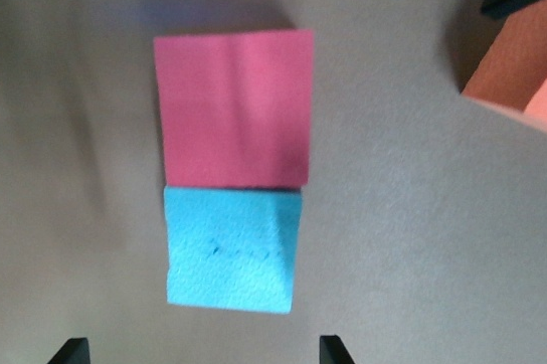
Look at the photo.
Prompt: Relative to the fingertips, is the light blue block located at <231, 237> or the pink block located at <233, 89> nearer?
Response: light blue block

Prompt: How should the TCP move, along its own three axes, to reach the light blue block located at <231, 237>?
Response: right: 1.1 cm, up: 4.3 cm and forward: 0.9 cm

